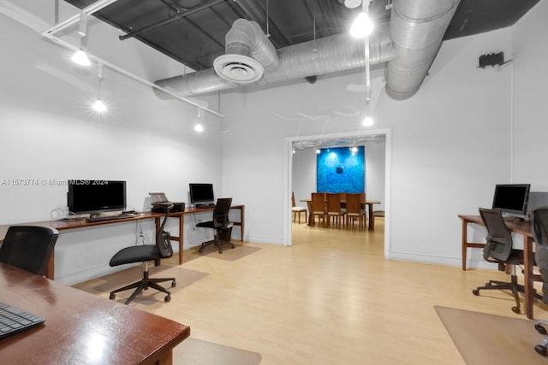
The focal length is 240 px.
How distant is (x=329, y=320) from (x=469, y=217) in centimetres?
259

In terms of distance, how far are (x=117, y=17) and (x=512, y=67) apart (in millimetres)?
5724

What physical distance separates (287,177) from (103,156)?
315cm

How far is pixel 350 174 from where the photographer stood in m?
8.76

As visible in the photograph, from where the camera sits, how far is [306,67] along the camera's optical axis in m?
3.42

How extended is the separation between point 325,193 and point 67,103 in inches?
227

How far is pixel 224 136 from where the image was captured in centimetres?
565

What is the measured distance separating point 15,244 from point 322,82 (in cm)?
477

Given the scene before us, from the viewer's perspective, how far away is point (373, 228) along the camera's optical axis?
671 cm

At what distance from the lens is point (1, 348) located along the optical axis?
665 millimetres

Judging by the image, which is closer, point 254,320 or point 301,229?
point 254,320

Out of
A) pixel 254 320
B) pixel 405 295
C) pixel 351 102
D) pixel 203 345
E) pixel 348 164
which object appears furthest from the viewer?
pixel 348 164

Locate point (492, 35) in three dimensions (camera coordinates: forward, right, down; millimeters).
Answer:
(3605, 3295, -2218)

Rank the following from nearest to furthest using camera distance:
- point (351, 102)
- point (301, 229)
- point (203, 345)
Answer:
point (203, 345) < point (351, 102) < point (301, 229)

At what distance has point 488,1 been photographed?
9.83ft

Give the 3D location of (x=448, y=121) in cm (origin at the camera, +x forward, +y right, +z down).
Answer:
(380, 276, -96)

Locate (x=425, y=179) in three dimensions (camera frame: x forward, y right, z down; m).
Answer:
(3.94, 2.50, -0.06)

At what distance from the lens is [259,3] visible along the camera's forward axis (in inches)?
122

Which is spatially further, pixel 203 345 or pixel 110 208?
pixel 110 208

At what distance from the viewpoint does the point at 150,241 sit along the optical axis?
13.4 ft

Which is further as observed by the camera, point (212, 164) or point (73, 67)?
point (212, 164)

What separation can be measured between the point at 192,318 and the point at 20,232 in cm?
151

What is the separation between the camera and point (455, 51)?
3775mm
